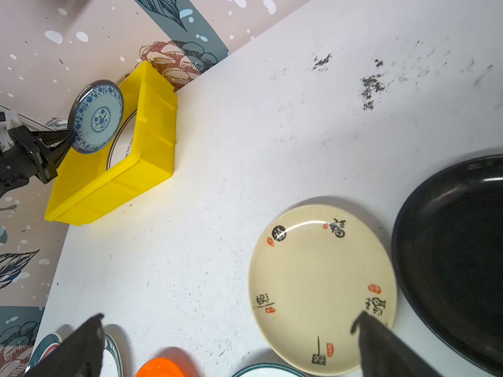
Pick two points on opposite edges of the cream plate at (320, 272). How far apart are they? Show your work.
Real size ≈ 14.9 cm
Edges: (271, 347), (369, 229)
Size in the image = √((369 − 271)² + (347 − 229)²) = 153 px
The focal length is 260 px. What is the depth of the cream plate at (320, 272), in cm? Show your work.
Depth = focal length × real size ÷ size in the image = 260 × 14.9 ÷ 153 = 25.3 cm
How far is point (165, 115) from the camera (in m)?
0.54
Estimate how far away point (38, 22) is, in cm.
51.4
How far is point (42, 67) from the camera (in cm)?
60.9
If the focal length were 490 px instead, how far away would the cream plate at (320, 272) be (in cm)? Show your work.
Depth = focal length × real size ÷ size in the image = 490 × 14.9 ÷ 153 = 47.7 cm
